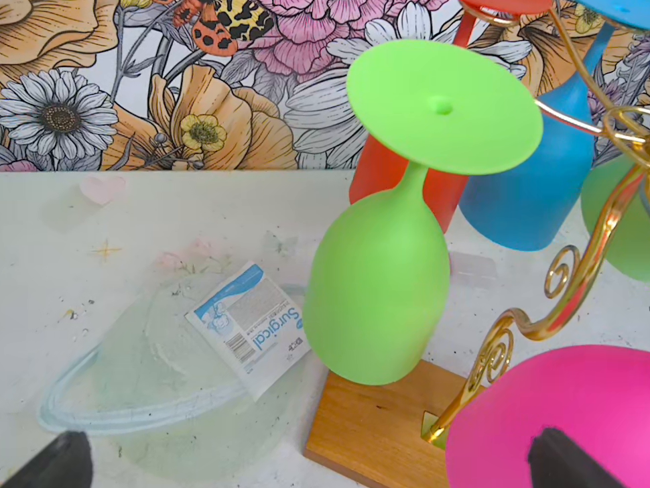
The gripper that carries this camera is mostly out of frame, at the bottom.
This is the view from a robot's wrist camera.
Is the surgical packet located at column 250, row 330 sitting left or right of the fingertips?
left
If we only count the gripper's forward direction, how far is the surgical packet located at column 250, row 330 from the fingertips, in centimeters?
29 cm
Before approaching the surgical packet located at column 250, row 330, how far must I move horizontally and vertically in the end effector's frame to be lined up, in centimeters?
left by 7 cm; down by 23 cm
